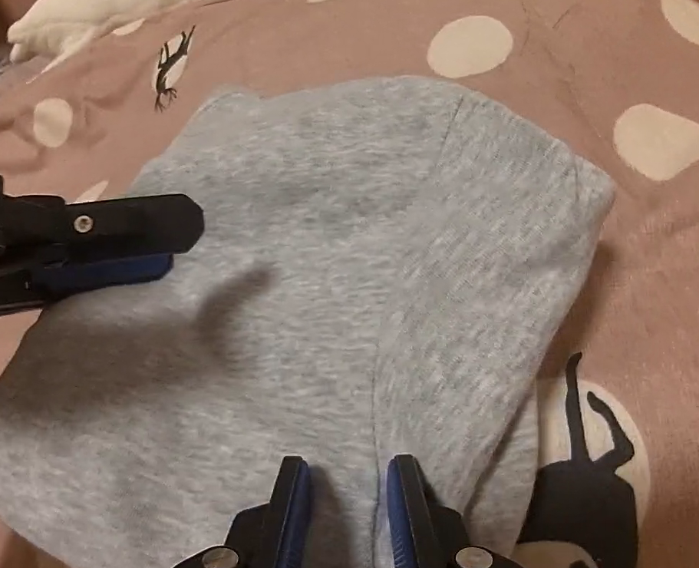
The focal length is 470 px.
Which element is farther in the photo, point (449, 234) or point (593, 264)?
point (593, 264)

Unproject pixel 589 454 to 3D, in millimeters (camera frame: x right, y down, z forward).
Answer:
(68, 46, 115)

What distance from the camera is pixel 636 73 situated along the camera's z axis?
234 mm

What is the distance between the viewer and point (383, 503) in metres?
0.104

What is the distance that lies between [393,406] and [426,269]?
0.134 feet

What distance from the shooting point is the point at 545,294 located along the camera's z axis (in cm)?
11.8

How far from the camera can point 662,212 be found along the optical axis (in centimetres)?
16.2

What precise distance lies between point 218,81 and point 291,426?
0.387 meters

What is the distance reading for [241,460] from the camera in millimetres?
123

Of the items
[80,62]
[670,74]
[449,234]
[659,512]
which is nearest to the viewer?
[659,512]

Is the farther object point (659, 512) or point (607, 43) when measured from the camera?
point (607, 43)

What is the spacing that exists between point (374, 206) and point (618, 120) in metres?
0.156

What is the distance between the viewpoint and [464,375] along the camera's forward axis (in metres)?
0.114

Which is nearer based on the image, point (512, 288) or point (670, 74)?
point (512, 288)

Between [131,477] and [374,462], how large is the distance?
0.236 feet

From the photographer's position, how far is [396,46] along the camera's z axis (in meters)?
0.337

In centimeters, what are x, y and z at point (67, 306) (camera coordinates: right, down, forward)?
(-10.9, 0.5, 16.1)

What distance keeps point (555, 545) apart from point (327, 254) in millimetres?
112

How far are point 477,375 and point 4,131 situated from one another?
68.5 centimetres

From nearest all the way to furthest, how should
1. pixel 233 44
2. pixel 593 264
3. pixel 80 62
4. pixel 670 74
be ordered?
pixel 593 264
pixel 670 74
pixel 233 44
pixel 80 62

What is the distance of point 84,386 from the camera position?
0.139 m

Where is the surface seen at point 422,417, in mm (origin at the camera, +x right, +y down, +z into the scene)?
(18, 33, 113)

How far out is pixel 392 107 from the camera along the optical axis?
0.168 metres
